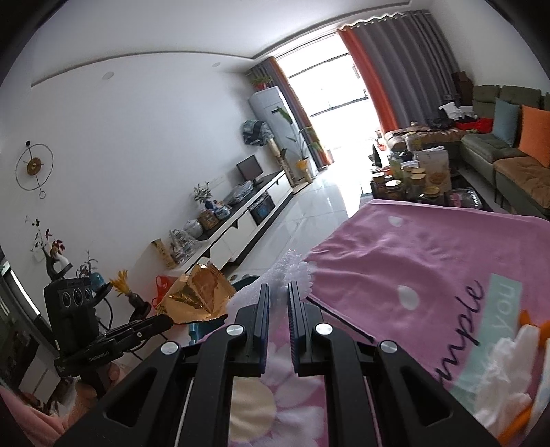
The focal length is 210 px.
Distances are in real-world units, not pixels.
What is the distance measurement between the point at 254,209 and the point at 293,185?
1.251 metres

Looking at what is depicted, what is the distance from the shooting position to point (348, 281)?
0.855 feet

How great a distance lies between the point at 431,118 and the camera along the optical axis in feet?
6.073

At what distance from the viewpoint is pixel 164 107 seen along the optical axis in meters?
1.958

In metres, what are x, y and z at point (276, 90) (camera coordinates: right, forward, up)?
(-0.005, 2.965, 2.508)

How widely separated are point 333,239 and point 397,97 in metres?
3.564

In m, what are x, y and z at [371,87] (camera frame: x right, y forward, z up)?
(1.518, 2.492, 2.423)

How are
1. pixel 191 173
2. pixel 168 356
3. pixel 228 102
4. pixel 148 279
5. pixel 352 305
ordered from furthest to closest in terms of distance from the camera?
pixel 228 102 → pixel 191 173 → pixel 148 279 → pixel 352 305 → pixel 168 356

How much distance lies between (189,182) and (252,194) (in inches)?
30.62

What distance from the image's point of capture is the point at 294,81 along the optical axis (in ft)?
10.283

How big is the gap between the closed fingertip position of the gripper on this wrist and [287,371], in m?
0.120

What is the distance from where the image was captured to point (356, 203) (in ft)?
7.126

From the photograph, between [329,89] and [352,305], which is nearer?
[352,305]

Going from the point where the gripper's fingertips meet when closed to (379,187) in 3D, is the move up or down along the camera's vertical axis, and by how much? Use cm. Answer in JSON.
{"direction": "up", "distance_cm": 30.0}

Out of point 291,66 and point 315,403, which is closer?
point 315,403

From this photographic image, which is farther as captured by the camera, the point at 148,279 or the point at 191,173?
the point at 191,173

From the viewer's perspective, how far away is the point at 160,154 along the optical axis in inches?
77.10

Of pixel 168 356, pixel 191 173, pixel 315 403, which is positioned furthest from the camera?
pixel 191 173

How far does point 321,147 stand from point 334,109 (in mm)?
791

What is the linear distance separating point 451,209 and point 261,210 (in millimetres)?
2328

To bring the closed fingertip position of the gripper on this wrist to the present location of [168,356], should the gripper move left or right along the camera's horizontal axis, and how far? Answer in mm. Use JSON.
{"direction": "left", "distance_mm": 42}

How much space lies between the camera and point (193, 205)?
2.288m

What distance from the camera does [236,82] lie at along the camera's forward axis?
2999 mm

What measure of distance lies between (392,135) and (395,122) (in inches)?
36.57

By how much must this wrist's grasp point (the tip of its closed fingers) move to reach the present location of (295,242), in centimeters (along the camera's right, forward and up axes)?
(17.8, 194.6, -0.4)

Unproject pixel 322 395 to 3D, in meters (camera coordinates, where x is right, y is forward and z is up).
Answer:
(0.042, 0.151, -0.145)

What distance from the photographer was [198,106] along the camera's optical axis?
7.799ft
